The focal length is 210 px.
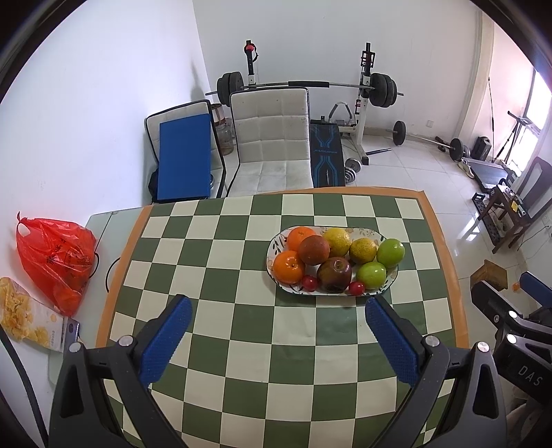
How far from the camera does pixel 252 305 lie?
0.404m

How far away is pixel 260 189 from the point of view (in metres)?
1.042

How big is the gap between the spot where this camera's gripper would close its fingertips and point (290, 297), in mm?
294

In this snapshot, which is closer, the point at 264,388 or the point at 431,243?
the point at 264,388

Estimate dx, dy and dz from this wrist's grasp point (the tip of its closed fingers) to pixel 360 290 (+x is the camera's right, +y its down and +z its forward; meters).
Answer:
(0.151, 0.068, 0.225)

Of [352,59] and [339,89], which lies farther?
[339,89]

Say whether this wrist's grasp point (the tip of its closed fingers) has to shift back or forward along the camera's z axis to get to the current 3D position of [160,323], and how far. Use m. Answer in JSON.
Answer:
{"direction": "back", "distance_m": 0.051}

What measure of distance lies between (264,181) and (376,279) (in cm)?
84.1

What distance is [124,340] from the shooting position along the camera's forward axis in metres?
0.063

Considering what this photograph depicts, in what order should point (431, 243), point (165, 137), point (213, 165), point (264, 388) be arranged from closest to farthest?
point (264, 388) < point (431, 243) < point (165, 137) < point (213, 165)

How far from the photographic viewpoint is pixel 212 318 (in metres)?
0.393

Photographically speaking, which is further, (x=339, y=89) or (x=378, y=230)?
(x=339, y=89)

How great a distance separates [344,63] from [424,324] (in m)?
2.182

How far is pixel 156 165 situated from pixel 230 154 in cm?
100.2

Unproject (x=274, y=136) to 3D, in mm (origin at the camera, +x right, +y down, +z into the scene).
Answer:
(-16, -525, 1063)

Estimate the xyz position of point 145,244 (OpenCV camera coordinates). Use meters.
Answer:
(-0.370, 0.031, 0.512)

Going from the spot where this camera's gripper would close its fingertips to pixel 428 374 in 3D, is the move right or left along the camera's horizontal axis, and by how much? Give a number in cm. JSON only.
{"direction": "right", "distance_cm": 5.2}

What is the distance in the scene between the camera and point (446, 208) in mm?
1429

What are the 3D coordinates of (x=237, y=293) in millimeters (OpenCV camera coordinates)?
(-82, 124, 421)

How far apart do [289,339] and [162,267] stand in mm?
346

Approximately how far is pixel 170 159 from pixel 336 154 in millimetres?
1252

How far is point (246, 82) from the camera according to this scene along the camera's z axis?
1581 millimetres

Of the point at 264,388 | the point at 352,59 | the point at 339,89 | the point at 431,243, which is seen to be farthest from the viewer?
the point at 339,89

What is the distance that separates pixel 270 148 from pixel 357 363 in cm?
108.7

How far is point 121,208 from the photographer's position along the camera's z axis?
834 mm

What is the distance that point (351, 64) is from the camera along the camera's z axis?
4.821 feet

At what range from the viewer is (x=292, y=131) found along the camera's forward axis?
3.375 feet
